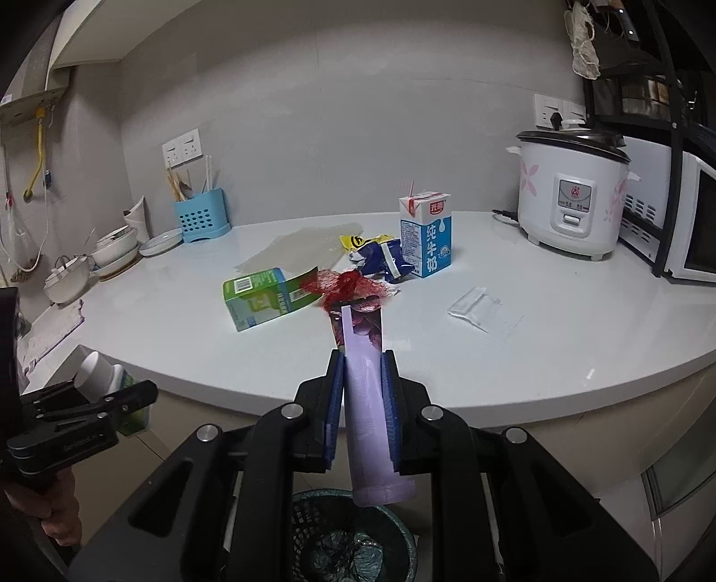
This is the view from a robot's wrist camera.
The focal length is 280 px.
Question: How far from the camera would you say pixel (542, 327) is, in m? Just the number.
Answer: 0.258

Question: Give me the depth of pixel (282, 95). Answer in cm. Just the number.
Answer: 53.0

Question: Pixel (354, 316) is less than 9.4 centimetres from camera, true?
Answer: No

